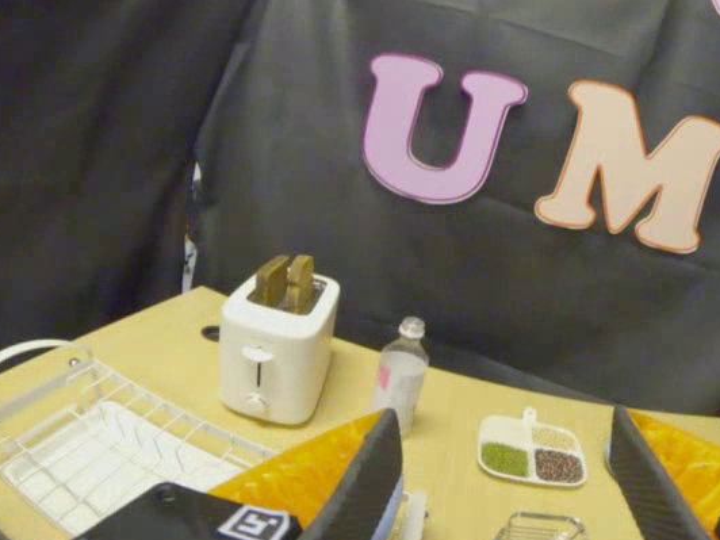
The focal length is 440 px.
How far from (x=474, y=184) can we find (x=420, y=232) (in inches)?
5.67

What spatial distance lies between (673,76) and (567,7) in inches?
10.42

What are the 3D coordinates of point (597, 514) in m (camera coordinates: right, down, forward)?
(0.256, 0.363, 0.416)

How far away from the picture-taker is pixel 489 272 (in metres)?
0.797

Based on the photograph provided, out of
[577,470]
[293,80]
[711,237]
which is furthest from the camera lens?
[293,80]

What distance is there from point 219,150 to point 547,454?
914 millimetres

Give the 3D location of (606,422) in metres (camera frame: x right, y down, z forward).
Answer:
(0.379, 0.301, 0.606)

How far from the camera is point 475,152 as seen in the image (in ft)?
2.498

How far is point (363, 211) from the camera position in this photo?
85.8cm

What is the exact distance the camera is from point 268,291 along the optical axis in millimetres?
560

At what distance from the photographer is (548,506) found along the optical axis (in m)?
0.441

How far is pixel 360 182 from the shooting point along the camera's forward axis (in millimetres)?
848

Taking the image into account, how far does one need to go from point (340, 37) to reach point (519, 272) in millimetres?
660

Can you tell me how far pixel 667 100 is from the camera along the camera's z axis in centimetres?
61.8

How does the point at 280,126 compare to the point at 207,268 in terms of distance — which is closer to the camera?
the point at 280,126

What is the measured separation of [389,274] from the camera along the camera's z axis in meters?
0.869

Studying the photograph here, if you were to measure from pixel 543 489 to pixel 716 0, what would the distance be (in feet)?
3.607

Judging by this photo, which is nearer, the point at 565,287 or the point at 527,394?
the point at 527,394

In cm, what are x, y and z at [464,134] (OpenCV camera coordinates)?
(18.1, -28.5, 76.3)

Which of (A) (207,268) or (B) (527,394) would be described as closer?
(B) (527,394)

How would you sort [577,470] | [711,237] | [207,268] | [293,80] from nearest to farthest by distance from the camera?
[577,470]
[711,237]
[293,80]
[207,268]

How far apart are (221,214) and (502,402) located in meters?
0.735

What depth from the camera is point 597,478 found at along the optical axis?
1.586ft
